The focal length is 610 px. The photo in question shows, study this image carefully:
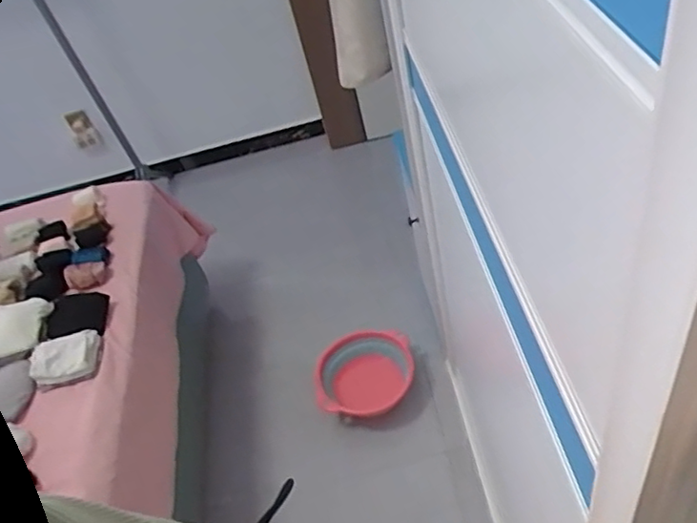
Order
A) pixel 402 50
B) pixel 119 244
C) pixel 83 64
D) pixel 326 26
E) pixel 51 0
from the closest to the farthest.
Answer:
pixel 402 50
pixel 326 26
pixel 119 244
pixel 51 0
pixel 83 64

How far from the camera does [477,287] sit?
4.879ft

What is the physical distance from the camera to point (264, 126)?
2.689 m

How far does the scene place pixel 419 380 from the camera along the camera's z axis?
173.3cm

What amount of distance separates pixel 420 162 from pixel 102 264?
0.855 meters

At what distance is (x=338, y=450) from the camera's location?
5.465ft

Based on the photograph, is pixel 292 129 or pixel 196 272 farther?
pixel 292 129

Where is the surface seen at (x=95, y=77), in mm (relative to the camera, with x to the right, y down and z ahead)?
(-1083, -787, 2597)

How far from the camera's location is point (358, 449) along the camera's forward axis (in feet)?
5.478

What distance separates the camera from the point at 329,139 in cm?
279.8

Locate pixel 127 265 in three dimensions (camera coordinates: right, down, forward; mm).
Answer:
(-565, 11, 1547)

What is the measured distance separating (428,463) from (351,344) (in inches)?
15.61

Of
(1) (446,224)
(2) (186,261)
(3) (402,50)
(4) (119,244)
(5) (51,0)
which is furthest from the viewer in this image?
(5) (51,0)

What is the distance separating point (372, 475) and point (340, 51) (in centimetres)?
110.1

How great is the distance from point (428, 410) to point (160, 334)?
29.83 inches

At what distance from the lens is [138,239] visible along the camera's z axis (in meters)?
1.655

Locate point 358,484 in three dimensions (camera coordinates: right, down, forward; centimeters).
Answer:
(2.8, 59.7, 162.3)

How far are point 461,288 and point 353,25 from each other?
0.708m

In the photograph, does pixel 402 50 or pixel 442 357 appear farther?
pixel 442 357

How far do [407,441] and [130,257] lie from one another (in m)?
0.896

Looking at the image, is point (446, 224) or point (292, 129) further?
point (292, 129)

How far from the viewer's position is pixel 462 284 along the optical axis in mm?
1487

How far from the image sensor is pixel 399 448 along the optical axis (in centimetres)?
165.9
